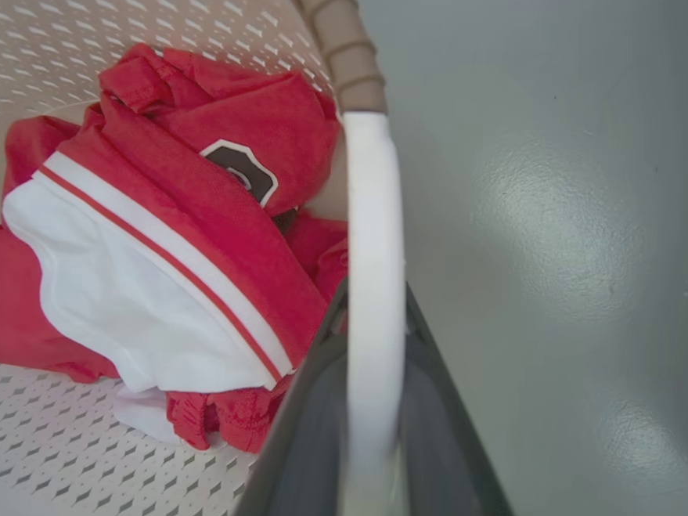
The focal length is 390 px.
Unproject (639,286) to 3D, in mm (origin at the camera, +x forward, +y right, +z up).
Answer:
(195, 157, -15)

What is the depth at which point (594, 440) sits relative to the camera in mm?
215

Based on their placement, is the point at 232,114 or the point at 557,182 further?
the point at 557,182

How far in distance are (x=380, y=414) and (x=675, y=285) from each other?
21.0 centimetres

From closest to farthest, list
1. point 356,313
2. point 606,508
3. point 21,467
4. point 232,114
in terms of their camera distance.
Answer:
point 356,313 → point 232,114 → point 21,467 → point 606,508

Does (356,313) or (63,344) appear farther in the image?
(63,344)

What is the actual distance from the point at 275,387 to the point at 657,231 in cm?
21.1

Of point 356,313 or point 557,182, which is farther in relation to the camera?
point 557,182

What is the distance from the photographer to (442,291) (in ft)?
0.722

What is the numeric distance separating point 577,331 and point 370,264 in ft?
0.629

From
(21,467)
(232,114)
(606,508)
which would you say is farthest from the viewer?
(606,508)

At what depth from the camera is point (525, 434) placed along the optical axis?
22.4 centimetres

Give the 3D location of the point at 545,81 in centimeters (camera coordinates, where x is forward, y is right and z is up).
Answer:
(18.9, 10.3, 9.0)

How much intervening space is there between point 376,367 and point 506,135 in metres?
0.176

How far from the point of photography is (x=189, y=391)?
0.190 metres

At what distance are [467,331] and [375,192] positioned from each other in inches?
6.90

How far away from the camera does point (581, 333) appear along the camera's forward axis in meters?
0.206

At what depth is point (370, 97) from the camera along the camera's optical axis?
0.227 feet

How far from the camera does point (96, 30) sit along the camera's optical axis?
153 millimetres

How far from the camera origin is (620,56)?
17.9cm

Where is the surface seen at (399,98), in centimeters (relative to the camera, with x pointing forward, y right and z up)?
(20.6, 3.0, 8.7)

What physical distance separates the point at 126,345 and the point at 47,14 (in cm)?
15.1

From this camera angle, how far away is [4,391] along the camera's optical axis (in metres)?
0.231
